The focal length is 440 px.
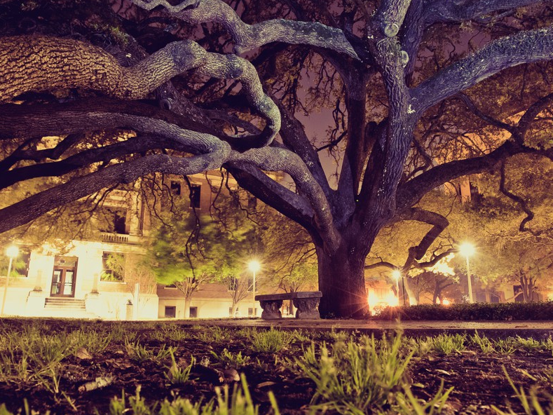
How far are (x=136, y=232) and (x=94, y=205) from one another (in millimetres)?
27520

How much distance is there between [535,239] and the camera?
24.0m

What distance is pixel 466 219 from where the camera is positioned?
59.2 feet

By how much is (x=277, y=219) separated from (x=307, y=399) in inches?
691

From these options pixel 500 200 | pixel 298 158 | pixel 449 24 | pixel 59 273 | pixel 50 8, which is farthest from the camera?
pixel 59 273

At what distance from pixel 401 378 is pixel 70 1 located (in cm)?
692

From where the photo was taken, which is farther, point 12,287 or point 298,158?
point 12,287

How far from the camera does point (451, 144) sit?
1604cm

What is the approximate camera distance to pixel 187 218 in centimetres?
2900

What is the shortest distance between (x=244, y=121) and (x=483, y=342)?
23.7 ft

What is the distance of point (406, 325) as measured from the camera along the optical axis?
7.69m

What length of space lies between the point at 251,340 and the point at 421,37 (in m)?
8.32

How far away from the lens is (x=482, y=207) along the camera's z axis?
15.7m

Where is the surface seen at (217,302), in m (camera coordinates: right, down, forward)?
(-5.54, 8.88, 41.82)

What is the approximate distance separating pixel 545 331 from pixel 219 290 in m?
37.9

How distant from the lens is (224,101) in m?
11.4

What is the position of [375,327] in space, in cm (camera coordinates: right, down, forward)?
(153, 185, 692)

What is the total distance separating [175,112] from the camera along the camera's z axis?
27.6 feet

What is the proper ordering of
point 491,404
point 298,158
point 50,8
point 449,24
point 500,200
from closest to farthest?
point 491,404
point 50,8
point 298,158
point 449,24
point 500,200

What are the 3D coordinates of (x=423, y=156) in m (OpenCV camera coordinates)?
(4.76, -1.66, 14.26)

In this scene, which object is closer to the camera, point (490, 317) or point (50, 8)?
point (50, 8)

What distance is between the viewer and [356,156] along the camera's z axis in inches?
495
